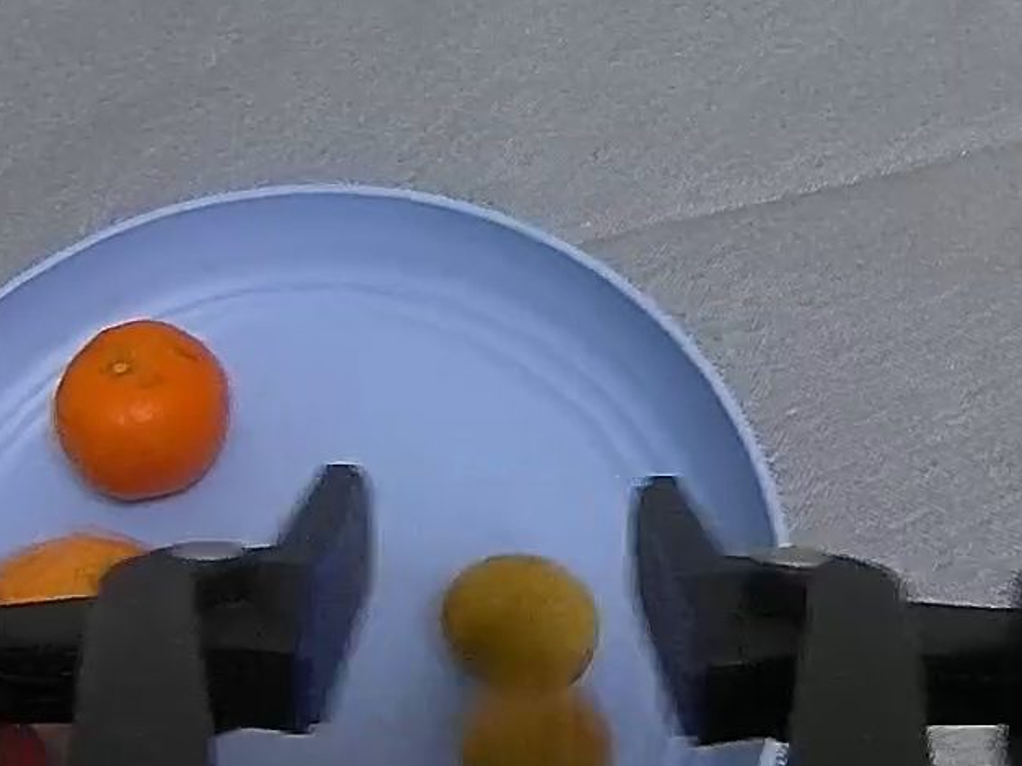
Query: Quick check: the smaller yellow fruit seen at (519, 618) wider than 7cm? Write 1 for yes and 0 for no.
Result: 0
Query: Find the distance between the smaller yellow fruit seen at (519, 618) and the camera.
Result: I'd say 21.5cm.
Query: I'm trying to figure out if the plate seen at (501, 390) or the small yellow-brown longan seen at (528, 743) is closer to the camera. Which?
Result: Looks like the small yellow-brown longan.
